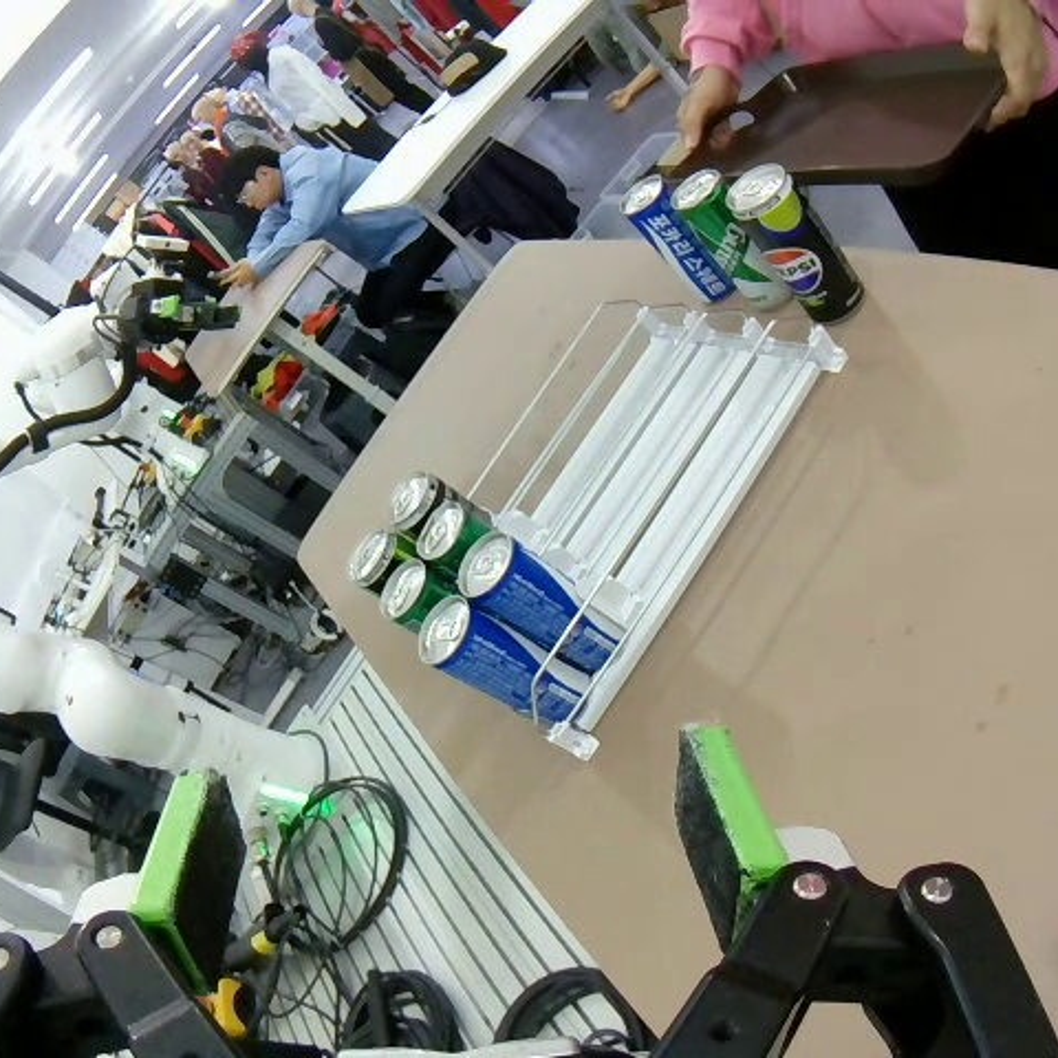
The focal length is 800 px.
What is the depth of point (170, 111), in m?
3.92
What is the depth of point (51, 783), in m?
3.17
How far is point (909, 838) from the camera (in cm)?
38.7
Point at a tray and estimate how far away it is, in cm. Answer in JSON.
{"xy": [873, 120], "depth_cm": 66.7}
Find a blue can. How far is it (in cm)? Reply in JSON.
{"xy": [466, 644], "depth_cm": 53.0}
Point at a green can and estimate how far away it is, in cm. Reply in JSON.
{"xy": [697, 199], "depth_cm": 63.2}
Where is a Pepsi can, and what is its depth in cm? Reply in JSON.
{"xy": [801, 247], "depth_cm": 56.5}
